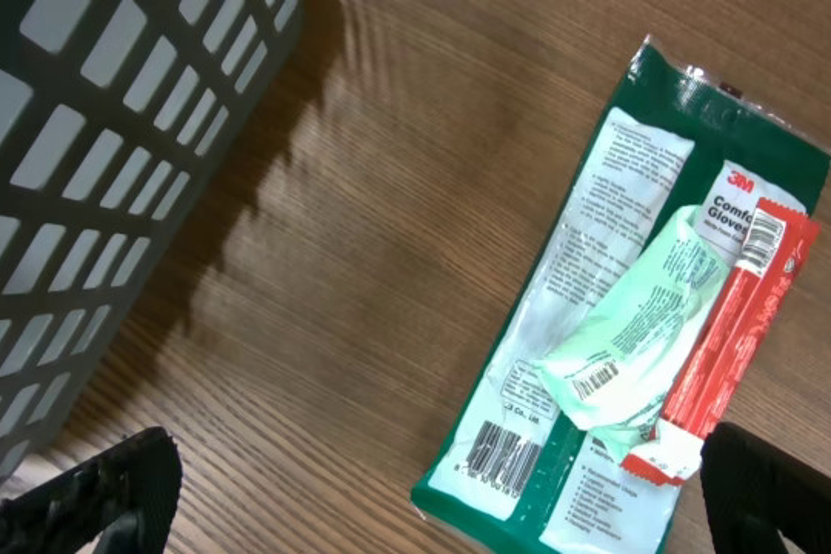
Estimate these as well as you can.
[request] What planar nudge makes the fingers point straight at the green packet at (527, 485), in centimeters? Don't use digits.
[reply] Right by five centimetres and down by fifteen centimetres
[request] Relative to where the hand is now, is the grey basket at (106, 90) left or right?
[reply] Left
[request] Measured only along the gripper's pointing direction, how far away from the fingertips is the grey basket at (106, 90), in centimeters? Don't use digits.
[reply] Eleven centimetres
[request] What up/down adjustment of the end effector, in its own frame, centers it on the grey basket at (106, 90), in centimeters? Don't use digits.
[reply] Up by six centimetres
